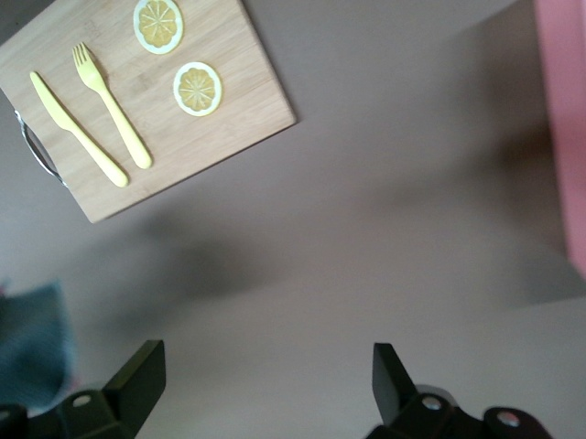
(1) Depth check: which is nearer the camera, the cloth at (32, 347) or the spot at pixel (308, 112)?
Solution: The cloth at (32, 347).
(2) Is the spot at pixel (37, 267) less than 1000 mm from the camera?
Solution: Yes.
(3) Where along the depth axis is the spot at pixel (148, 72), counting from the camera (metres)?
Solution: Approx. 0.414 m.
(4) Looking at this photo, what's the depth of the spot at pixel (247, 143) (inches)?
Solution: Approx. 16.6 in.
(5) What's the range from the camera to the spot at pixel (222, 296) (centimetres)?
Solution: Approx. 52.6 cm.
